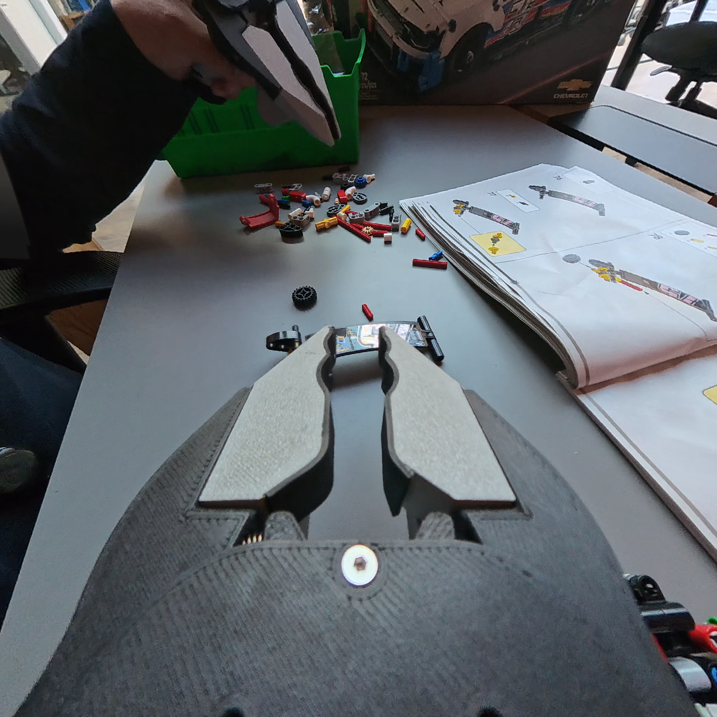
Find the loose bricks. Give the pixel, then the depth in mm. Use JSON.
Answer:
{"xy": [341, 211], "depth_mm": 334}

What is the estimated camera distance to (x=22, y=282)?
13.02 inches

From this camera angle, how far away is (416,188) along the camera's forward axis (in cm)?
36.1

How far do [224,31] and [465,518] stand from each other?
0.34m

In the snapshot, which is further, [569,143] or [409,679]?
[569,143]

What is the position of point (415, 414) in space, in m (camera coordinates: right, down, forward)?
(0.016, 0.016, 0.086)

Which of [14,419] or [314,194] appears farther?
[314,194]

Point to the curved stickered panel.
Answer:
[372, 337]

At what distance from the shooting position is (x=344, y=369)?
0.708 ft

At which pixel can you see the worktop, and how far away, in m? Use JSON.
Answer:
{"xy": [194, 310], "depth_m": 0.269}

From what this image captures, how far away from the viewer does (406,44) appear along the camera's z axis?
1.560 ft

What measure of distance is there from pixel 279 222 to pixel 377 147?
22.2 centimetres

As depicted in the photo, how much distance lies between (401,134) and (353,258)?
0.31m

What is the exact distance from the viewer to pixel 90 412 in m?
0.21

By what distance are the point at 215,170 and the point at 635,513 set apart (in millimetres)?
556

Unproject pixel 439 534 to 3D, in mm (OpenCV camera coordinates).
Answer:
(15, 33, 57)

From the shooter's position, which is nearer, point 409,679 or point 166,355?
point 409,679

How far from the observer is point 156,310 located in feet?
0.90

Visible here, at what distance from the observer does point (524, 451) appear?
75mm

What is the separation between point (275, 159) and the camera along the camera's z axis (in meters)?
0.41
